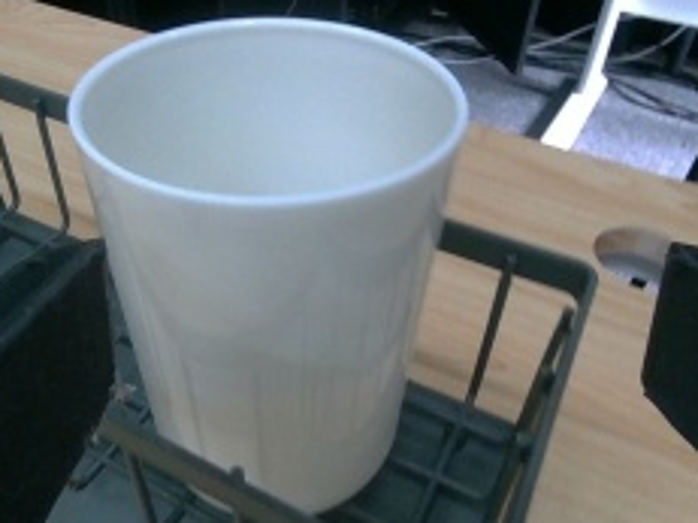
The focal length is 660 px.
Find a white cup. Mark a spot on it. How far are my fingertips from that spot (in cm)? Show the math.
Where the fingertips would meet: at (365, 285), depth ≈ 11.2 cm
White cup: at (267, 128), depth ≈ 15.9 cm
Ahead = object depth − fingertip depth = 15.9 − 11.2 = 4.7 cm
Right of the fingertips ≈ -2.0 cm
Down from the fingertips ≈ -3.5 cm
Total distance = √(ahead² + right² + down²) = √(4.7² + (-2.0)² + (-3.5)²) = 6.2 cm
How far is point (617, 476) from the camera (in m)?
0.230
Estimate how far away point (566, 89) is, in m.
1.758
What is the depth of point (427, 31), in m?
1.998
